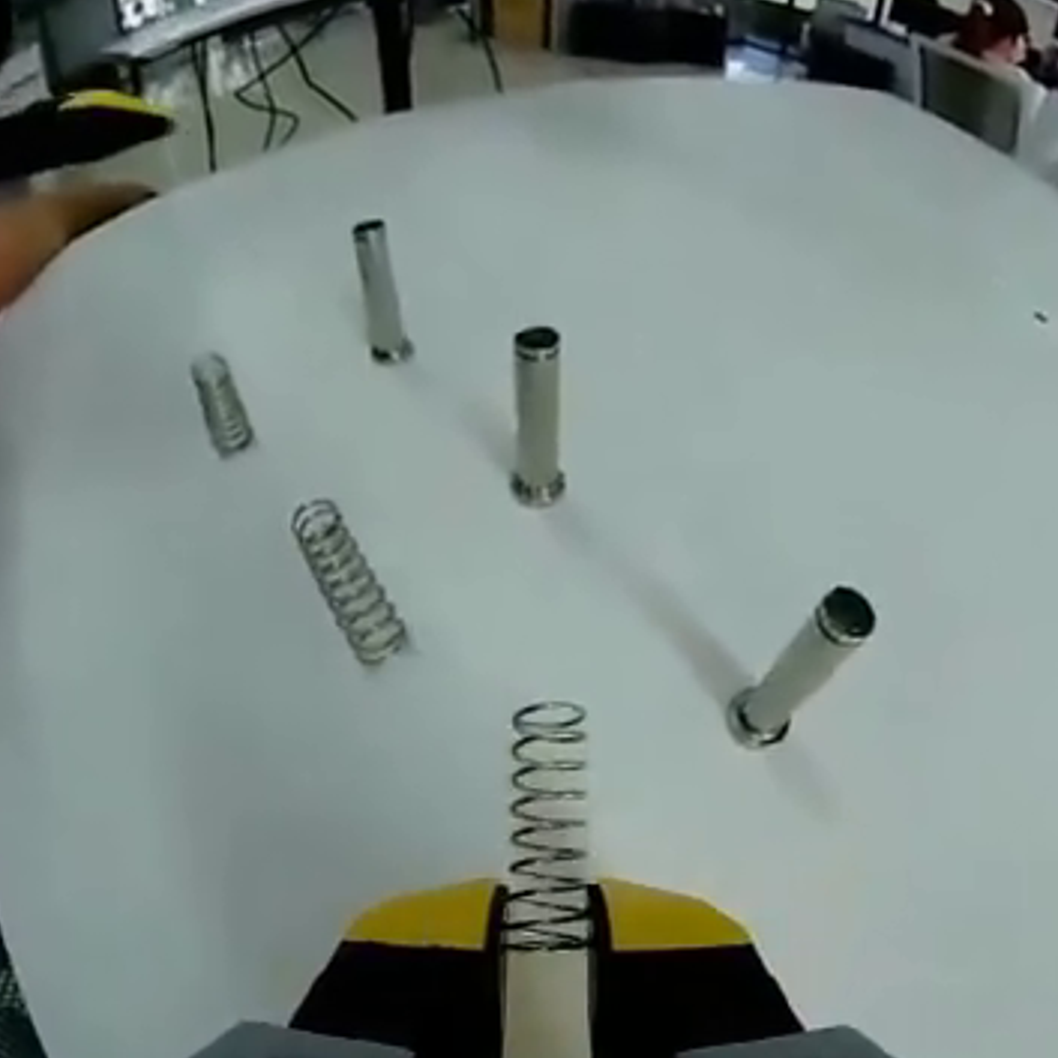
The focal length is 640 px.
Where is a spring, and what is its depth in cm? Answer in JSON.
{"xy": [546, 786], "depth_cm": 15.1}
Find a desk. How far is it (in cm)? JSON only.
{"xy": [981, 352], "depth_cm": 25.0}
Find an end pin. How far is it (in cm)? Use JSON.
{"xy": [798, 669], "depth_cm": 12.5}
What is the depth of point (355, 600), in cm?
17.8
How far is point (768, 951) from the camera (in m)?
0.127
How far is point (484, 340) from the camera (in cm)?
23.9
